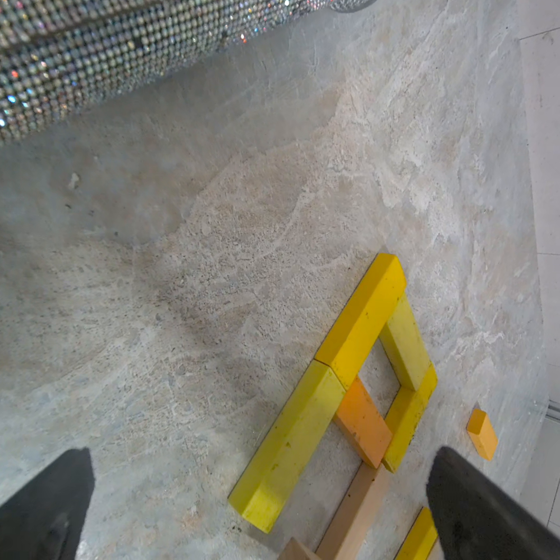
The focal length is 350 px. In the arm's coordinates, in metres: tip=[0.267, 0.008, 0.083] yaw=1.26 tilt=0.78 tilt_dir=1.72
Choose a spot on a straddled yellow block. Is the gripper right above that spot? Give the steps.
Straddled yellow block: at (346, 347)
Where the gripper would land: (145, 368)
Error right in the picture: about 0.120 m
Error up in the picture: about -0.020 m, ignoring height (the point only appears above the landing spot because of the viewpoint)
Picture right, in the arm's axes = (cos(yaw), sin(yaw)) = (cos(1.26), sin(1.26)) = (0.306, 0.952)
Picture up, in the arm's axes = (-sin(yaw), cos(yaw)) = (-0.952, 0.306)
Move = error right * picture right + error up * picture up = 0.120 * (0.306, 0.952) + (-0.020) * (-0.952, 0.306) = (0.056, 0.108) m
Goal = tip + move = (0.267, 0.008) + (0.056, 0.108) = (0.323, 0.116) m
Distance to move = sqrt(0.056^2 + 0.108^2) = 0.122 m
Lined up (within 0.02 m)? 0.122 >= 0.02, so no
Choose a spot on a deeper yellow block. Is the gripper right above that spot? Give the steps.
Deeper yellow block: at (265, 486)
Where the gripper would land: (145, 368)
Error right in the picture: about 0.056 m
Error up in the picture: about -0.076 m
Picture right, in the arm's axes = (cos(yaw), sin(yaw)) = (cos(1.26), sin(1.26)) = (0.306, 0.952)
Picture up, in the arm's axes = (-sin(yaw), cos(yaw)) = (-0.952, 0.306)
Move = error right * picture right + error up * picture up = 0.056 * (0.306, 0.952) + (-0.076) * (-0.952, 0.306) = (0.089, 0.030) m
Goal = tip + move = (0.267, 0.008) + (0.089, 0.030) = (0.356, 0.038) m
Distance to move = sqrt(0.089^2 + 0.030^2) = 0.094 m
Lined up (within 0.02 m)? 0.094 >= 0.02, so no
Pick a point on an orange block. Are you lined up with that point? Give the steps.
Orange block: at (360, 422)
Where the gripper would land: (145, 368)
Error right in the picture: about 0.142 m
Error up in the picture: about -0.076 m
Picture right, in the arm's axes = (cos(yaw), sin(yaw)) = (cos(1.26), sin(1.26)) = (0.306, 0.952)
Picture up, in the arm's axes = (-sin(yaw), cos(yaw)) = (-0.952, 0.306)
Move = error right * picture right + error up * picture up = 0.142 * (0.306, 0.952) + (-0.076) * (-0.952, 0.306) = (0.116, 0.112) m
Goal = tip + move = (0.267, 0.008) + (0.116, 0.112) = (0.383, 0.120) m
Distance to move = sqrt(0.116^2 + 0.112^2) = 0.161 m
Lined up (within 0.02 m)? 0.161 >= 0.02, so no
